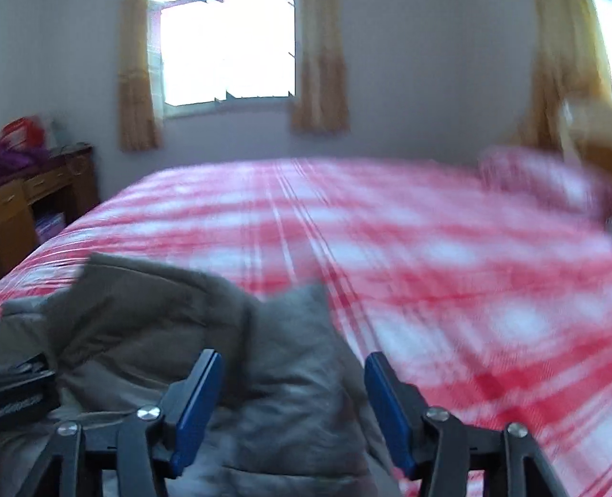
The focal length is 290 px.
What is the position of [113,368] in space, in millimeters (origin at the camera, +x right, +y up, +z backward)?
(-113, -68, -132)

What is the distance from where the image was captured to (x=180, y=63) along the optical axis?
1.636 meters

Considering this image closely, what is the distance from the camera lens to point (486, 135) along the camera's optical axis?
62.94 inches

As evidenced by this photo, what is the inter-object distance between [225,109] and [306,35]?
0.745m

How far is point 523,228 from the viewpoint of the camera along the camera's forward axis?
1.715 feet

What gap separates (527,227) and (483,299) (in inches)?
15.95

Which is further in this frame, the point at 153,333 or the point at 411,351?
the point at 411,351

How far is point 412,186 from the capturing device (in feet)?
2.630

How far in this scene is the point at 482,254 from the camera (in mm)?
389

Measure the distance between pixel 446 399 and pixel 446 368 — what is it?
0.109ft

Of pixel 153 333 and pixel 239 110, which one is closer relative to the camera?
pixel 153 333

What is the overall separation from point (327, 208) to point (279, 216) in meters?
0.101

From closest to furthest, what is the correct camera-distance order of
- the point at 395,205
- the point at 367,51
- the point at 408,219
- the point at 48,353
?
the point at 48,353
the point at 408,219
the point at 395,205
the point at 367,51

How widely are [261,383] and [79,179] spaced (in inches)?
84.59

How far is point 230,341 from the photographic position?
0.144 metres

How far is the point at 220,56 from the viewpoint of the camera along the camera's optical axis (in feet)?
5.455

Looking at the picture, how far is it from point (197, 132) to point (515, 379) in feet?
6.802

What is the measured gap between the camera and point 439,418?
0.205ft

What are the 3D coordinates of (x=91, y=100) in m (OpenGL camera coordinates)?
(-1.550, 1.168, -1.525)

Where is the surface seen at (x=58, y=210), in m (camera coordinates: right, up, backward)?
(-1.674, 0.320, -1.440)

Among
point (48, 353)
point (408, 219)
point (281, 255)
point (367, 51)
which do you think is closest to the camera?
point (48, 353)

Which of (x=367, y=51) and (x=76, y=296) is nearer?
(x=76, y=296)

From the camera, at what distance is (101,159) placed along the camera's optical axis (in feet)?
5.656
